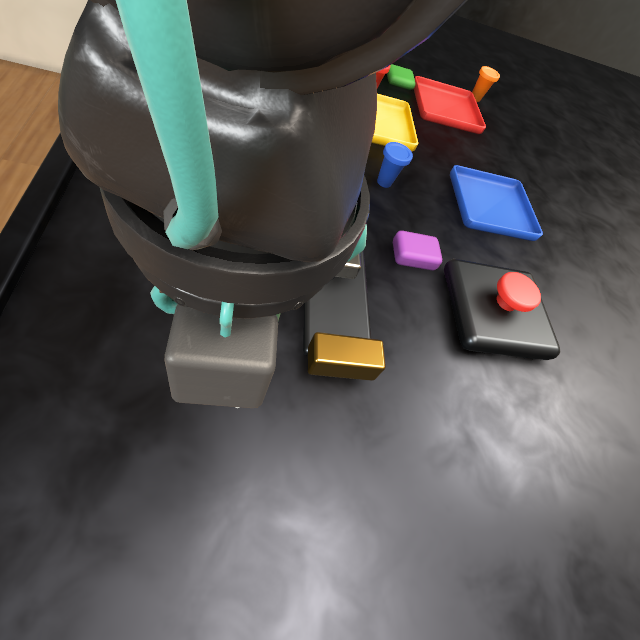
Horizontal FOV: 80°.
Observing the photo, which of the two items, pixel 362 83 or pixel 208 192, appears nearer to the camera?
pixel 208 192

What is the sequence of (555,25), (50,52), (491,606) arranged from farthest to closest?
1. (50,52)
2. (555,25)
3. (491,606)

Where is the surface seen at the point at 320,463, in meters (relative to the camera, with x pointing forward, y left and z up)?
(0.368, 0.000, -0.138)

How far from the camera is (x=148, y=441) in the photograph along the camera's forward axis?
34.0 centimetres

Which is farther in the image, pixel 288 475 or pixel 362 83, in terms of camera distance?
pixel 288 475

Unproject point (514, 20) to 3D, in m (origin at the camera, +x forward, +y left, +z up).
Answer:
(1.571, -0.798, 1.229)

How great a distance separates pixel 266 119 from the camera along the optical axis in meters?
0.058

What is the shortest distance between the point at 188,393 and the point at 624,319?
2.309ft

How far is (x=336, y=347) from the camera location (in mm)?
382

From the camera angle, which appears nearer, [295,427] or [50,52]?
[295,427]

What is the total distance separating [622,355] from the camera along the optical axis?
0.556m

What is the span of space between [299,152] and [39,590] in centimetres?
36.3

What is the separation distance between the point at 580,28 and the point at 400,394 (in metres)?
2.010

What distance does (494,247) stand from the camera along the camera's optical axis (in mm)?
610

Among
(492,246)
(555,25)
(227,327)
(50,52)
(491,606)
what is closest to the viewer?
(227,327)

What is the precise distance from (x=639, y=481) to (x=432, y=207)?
45.4 centimetres

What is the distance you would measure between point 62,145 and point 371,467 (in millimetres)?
520

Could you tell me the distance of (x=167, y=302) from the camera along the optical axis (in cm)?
15.1

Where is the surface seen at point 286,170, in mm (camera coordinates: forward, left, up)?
(62, 5, 24)

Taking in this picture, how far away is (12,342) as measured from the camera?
35.4 cm

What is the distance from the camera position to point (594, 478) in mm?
437

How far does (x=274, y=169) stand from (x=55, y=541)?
13.91 inches

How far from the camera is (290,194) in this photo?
0.216 feet
